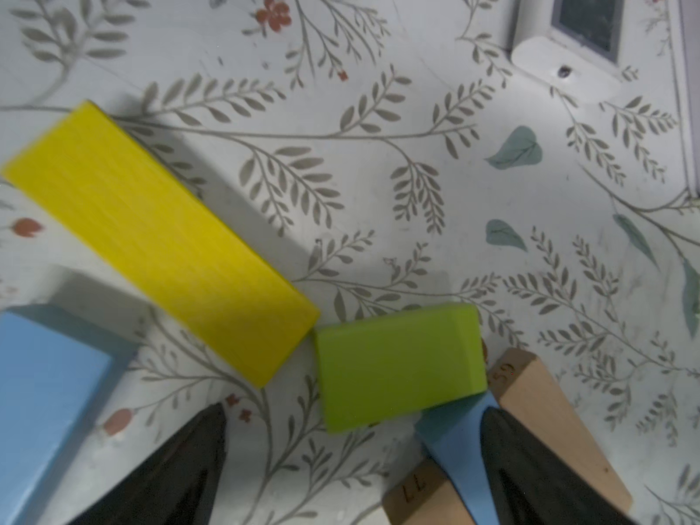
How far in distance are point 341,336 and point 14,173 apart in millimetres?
99

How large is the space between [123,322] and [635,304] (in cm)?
22.4

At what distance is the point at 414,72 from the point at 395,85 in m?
0.011

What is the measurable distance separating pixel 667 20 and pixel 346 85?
8.09 inches

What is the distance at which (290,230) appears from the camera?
0.109m

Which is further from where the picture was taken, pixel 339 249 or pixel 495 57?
pixel 495 57

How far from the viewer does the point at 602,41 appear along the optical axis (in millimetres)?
129

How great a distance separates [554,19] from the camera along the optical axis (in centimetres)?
12.3

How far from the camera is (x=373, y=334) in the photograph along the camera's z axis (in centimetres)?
10.0

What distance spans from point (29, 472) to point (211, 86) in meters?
0.116

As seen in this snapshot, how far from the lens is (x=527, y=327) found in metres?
0.131

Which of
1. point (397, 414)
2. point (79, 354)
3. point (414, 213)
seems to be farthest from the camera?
point (414, 213)

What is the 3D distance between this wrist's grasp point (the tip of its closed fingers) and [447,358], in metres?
0.038

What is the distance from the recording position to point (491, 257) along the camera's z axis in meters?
0.129

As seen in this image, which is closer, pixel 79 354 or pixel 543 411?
pixel 79 354

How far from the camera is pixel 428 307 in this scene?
0.377 feet

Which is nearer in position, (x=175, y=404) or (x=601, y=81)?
(x=175, y=404)

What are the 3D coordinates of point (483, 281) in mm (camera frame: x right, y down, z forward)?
(59, 8, 128)

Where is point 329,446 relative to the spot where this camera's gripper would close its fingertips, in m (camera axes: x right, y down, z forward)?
(-0.010, 0.013, 0.012)

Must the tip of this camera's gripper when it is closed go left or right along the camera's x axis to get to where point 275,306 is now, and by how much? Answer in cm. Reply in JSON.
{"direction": "left", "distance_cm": 2.6}

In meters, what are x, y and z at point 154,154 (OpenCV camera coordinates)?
(-0.066, -0.034, 0.100)

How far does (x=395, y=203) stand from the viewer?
0.120 meters

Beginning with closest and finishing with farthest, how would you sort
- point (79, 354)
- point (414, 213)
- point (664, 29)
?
point (79, 354), point (414, 213), point (664, 29)

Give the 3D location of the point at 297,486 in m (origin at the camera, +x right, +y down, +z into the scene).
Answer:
(-0.018, 0.073, 0.104)

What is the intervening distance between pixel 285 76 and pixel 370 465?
0.141 m

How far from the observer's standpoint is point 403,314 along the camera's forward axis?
0.107 meters

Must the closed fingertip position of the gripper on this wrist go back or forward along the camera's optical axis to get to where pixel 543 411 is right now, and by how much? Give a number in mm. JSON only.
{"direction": "forward", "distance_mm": 20}
